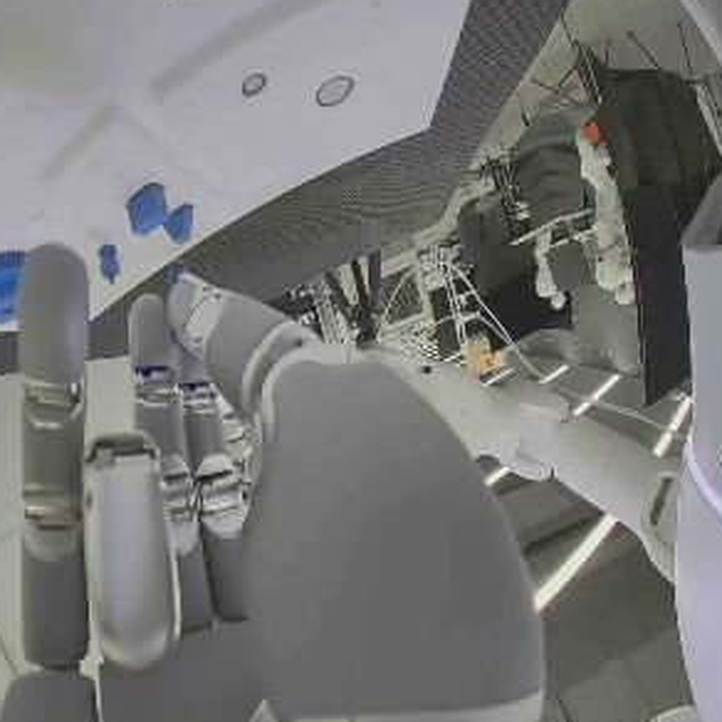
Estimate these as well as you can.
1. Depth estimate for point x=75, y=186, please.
I'd estimate 5 in.
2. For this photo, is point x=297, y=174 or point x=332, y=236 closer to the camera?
Point x=297, y=174 is closer to the camera.
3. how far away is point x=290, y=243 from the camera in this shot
Maybe 15 in.
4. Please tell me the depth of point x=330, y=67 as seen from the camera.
It's 6 in away.
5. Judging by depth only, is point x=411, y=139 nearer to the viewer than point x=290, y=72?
Nope
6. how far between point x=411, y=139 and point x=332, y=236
About 7 in, straight-line.
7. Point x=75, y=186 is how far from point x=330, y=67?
~6 in
